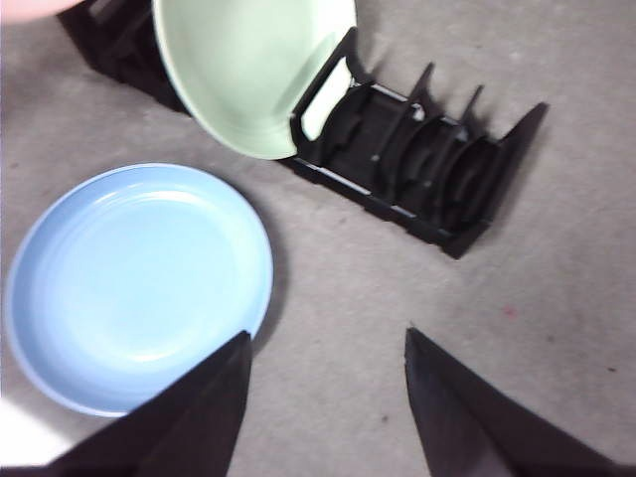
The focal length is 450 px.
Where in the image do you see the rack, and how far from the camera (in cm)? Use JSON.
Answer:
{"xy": [417, 169], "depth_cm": 40.1}

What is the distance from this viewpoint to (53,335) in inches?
13.39

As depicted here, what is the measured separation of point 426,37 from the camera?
474mm

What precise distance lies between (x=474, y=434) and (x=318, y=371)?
0.288 meters

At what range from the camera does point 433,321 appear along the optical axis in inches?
14.55

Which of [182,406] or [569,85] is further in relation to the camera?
[569,85]

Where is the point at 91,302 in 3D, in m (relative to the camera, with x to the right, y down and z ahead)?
(-0.185, 0.052, 0.356)

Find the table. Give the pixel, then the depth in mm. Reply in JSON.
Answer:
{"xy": [447, 288], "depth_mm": 380}

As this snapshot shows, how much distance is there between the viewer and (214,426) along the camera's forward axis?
0.093m

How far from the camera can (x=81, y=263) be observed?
0.366 metres

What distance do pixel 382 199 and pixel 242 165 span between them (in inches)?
5.26

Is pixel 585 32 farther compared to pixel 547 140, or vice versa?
pixel 585 32

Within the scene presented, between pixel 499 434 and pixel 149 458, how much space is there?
0.180 ft

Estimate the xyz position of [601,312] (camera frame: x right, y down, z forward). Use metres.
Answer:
(0.230, 0.063, 0.376)

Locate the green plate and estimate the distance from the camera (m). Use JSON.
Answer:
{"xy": [253, 65], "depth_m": 0.376}

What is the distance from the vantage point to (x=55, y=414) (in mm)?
337

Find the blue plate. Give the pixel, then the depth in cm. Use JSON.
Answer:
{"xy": [134, 283], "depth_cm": 36.4}

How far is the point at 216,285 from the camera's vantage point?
365 millimetres

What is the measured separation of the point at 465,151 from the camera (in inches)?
15.49

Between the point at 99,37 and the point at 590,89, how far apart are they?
1.564ft

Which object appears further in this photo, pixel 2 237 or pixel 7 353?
pixel 2 237
